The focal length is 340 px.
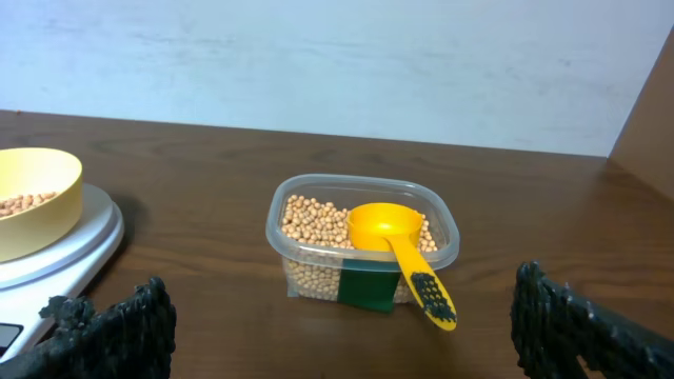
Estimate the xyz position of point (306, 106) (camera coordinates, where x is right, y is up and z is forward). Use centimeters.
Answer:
(-4.6, 14.1, 59.5)

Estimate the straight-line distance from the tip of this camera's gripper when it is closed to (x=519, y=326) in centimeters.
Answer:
4.9

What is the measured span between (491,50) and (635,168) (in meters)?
0.335

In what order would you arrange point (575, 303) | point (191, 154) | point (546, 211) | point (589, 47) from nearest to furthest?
point (575, 303) → point (546, 211) → point (191, 154) → point (589, 47)

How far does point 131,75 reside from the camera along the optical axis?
22.10 inches

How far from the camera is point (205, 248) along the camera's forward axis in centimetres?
34.6

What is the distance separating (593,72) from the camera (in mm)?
579

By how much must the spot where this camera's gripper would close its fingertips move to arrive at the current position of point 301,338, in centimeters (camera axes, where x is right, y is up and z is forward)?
(-2.5, -8.5, 17.6)

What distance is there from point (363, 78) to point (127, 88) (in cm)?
39.8

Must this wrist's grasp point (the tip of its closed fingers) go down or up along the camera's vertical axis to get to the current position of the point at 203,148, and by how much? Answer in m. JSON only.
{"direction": "up", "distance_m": 0.095}

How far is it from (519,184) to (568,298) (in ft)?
1.673

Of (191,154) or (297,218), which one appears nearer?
(297,218)

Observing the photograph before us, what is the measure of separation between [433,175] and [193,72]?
42.3 centimetres

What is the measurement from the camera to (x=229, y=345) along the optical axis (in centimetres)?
26.0

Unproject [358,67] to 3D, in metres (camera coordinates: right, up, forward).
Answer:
(0.041, 0.198, 0.564)

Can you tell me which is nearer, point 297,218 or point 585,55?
point 297,218

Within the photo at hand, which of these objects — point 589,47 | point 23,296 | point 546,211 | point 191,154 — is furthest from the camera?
point 589,47

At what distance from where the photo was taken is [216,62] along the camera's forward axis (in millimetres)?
554

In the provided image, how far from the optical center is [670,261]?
1.290ft

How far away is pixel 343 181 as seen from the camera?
34.2 centimetres

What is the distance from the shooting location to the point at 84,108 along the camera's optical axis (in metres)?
0.588

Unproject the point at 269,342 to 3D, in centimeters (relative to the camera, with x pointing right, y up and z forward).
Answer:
(-5.0, -12.1, 26.5)

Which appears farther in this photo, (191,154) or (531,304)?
(191,154)

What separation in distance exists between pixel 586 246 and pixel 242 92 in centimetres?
54.1

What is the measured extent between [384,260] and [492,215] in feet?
0.844

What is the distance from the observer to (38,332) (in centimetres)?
23.8

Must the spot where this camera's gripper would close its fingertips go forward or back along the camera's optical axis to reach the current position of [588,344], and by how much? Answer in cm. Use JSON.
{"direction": "back", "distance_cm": 3.1}
